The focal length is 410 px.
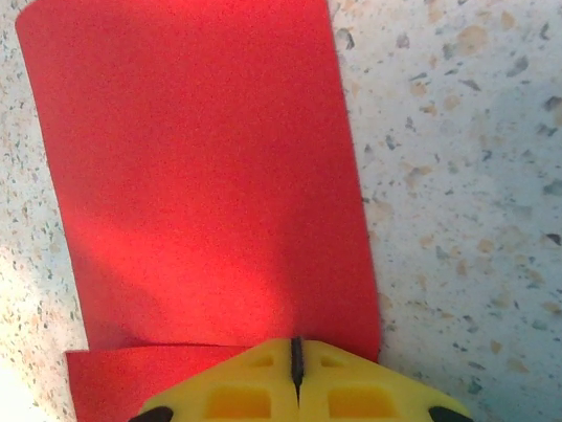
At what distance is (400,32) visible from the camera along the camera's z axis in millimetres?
74

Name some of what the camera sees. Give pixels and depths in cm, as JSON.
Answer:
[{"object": "folded red paper", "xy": [200, 164], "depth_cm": 10.0}, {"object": "table", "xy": [481, 164], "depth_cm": 7.0}]

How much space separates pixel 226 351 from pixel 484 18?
0.091 meters

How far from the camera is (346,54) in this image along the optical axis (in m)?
0.080

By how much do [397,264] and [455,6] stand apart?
0.156ft

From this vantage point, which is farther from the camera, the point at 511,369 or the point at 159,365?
the point at 159,365

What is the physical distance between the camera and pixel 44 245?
0.147m

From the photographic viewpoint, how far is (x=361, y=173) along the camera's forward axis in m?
0.081

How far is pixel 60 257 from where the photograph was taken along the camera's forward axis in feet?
0.469

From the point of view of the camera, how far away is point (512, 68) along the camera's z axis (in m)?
0.065

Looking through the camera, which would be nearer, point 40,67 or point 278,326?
point 278,326

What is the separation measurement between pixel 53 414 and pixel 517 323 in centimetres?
16.7

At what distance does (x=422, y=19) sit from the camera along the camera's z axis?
2.83 inches

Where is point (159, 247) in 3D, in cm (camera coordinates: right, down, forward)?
(-3.3, 1.0, 11.2)

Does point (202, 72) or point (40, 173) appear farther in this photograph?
point (40, 173)

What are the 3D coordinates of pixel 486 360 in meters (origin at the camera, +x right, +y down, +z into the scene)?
(0.038, 0.027, 0.073)

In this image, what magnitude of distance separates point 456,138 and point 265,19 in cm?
4.7

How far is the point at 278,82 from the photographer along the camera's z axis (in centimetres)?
8.7
